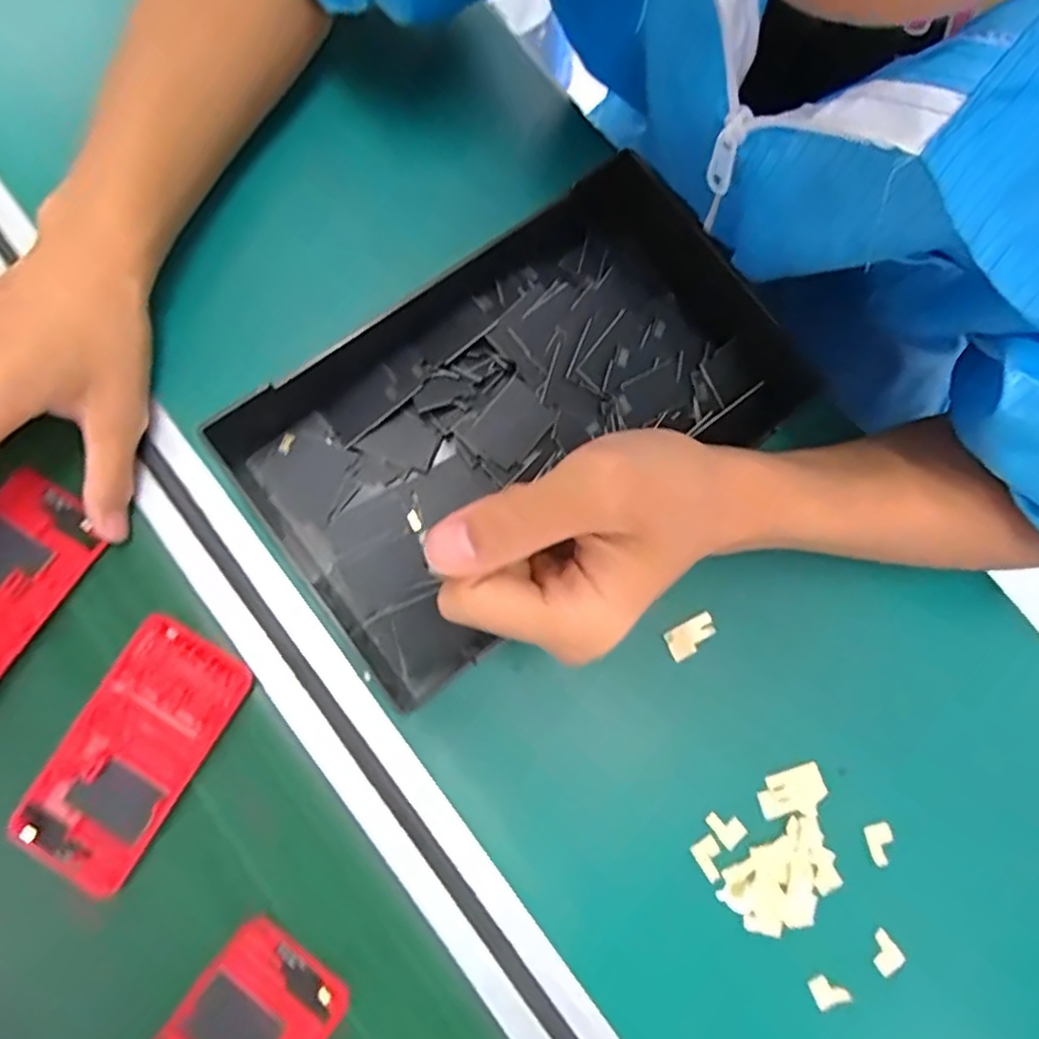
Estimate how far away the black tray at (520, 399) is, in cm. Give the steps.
Edges: (301, 572), (728, 264)
Physical size ≈ 27.3 cm
Size in the image = √((728 − 301)² + (572 − 264)²) = 526 px
Focal length ≈ 680 px
Distance from the camera = focal length × physical size ÷ size in the image = 680 × 27.3 ÷ 526 = 35.3 cm
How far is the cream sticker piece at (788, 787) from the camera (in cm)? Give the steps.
Edges: (759, 805), (825, 784)
Physical size ≈ 3.5 cm
Size in the image = √((825 − 759)² + (805 − 784)²) = 69 px
Distance from the camera = focal length × physical size ÷ size in the image = 680 × 3.5 ÷ 69 = 34.5 cm
